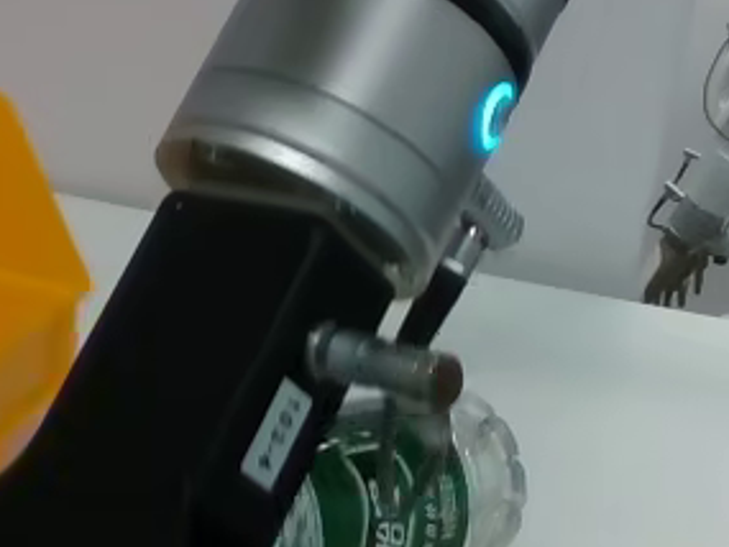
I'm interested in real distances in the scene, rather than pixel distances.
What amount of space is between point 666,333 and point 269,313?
19.43 inches

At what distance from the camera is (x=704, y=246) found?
77.68 inches

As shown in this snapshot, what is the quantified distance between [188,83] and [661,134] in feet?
0.79

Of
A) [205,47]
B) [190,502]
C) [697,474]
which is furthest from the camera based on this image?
[205,47]

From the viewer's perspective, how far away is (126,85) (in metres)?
0.81

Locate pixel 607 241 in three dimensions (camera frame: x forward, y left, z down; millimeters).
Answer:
(801, -124, -16)

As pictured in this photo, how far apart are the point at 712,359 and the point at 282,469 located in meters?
0.47

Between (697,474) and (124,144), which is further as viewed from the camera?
(124,144)

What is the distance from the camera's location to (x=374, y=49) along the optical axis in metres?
0.30

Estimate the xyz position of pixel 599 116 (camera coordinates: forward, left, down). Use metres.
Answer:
(0.783, -0.117, -0.078)

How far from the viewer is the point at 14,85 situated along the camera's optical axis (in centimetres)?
82.2

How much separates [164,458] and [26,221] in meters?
0.27

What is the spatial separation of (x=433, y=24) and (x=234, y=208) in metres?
0.05

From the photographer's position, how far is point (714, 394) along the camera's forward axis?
0.68m

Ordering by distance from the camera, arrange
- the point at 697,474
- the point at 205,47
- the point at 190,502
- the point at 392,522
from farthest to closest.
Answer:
1. the point at 205,47
2. the point at 697,474
3. the point at 392,522
4. the point at 190,502

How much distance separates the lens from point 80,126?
32.42 inches

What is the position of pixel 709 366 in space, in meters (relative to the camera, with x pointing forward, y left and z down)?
(0.710, -0.155, 0.042)

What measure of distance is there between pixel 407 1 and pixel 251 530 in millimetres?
107

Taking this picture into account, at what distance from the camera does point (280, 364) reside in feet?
0.91

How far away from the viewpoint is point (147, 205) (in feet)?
2.73

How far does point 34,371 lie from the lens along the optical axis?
49.9 cm

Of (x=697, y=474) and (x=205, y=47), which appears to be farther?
(x=205, y=47)

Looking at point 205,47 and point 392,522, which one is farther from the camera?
point 205,47
